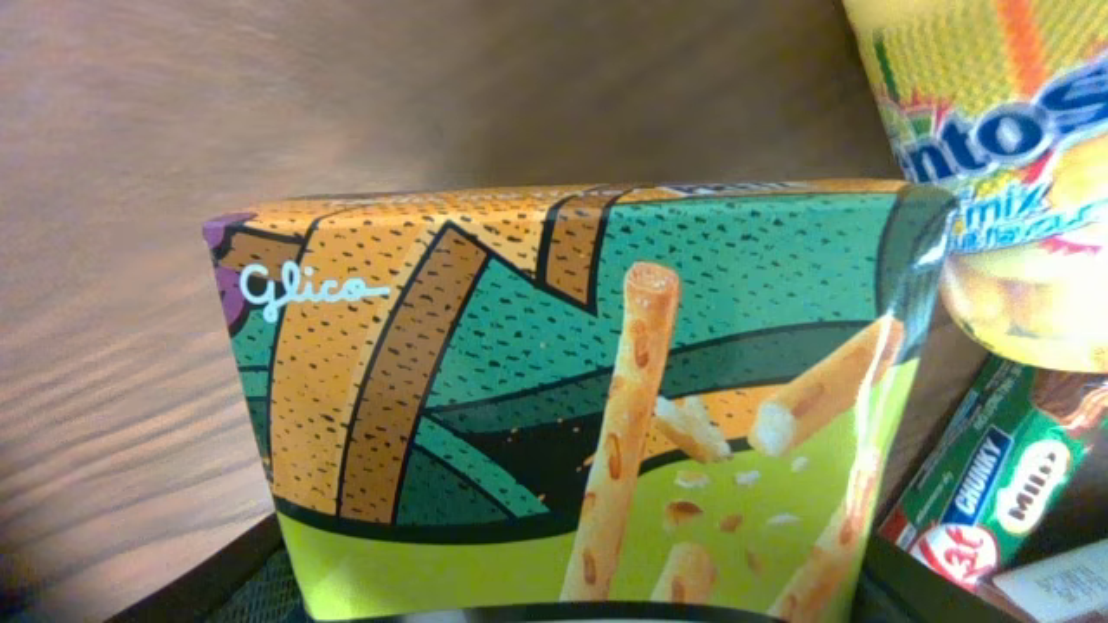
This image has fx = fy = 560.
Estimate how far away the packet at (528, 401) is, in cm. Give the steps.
Physical size ~ 7.5 cm
Edges: (246, 401), (904, 401)
Size in the image = 904 - 246 = 658 px
Distance = focal length * physical size / size in the image = 560 * 7.5 / 658 = 6.4 cm
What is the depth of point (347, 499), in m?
0.066
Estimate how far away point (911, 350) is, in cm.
6.1
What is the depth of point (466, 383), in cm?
6.2
